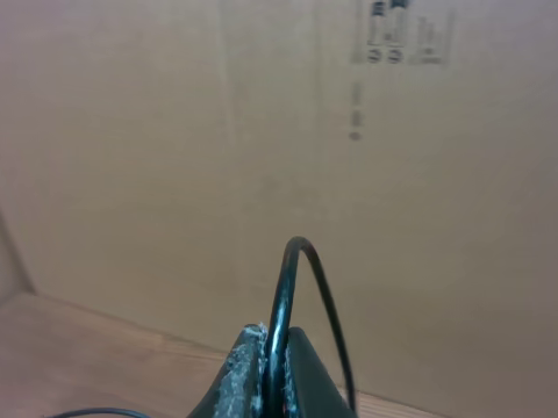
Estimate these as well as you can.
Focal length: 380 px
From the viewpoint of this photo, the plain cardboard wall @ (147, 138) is 24.9 in away.
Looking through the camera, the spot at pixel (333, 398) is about 2.4 in away.
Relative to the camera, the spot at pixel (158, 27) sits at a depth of 20.7 in.
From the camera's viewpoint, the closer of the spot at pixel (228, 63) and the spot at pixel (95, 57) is the spot at pixel (228, 63).
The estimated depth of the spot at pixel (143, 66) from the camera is 22.3 in.
